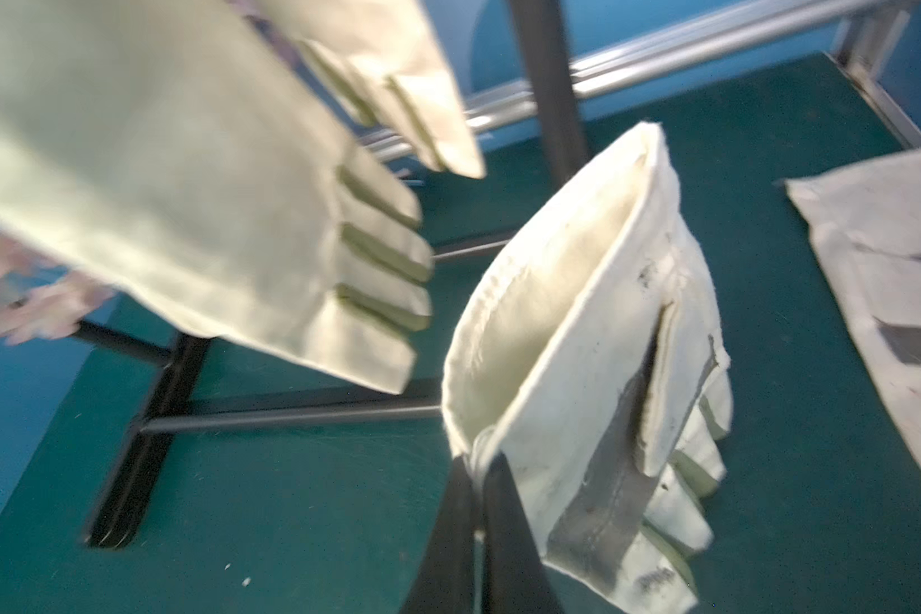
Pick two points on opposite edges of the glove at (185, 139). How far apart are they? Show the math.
Real span: about 12.2 cm
Edge pixels: (107, 282), (249, 26)
Span in the image = sqrt((249 - 107)^2 + (282 - 26)^2) = 293 px
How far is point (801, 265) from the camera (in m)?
0.314
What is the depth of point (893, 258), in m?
0.291
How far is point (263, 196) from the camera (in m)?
0.178
